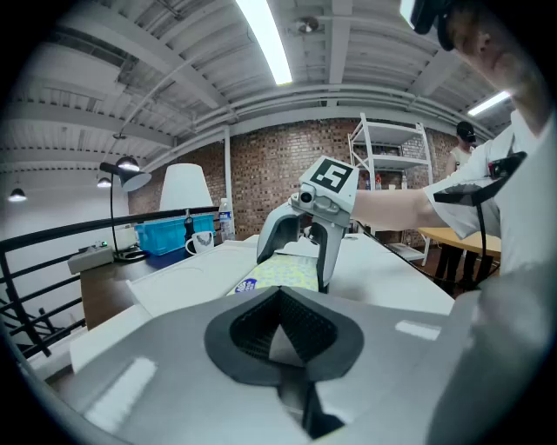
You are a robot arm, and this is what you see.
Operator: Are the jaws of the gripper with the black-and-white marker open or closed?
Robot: Open, with a gap between them.
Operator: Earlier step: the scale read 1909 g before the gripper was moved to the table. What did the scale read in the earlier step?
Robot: 1909 g
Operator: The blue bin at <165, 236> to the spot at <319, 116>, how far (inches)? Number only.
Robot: 99.8
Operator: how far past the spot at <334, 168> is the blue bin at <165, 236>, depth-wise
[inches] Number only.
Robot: 11.6
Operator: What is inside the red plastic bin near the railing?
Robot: The bin is blue, not red.
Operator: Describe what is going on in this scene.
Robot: In a room with brick walls and a white beamed ceiling, a person in a white top reaches over a white tabletop, where a gripper with a black-and-white square marker is positioned at a light-coloured patterned item. A mug, a lamp and a blue bin are off to the left, by a dark railing. Behind the person are white shelves and another person near a wooden table.
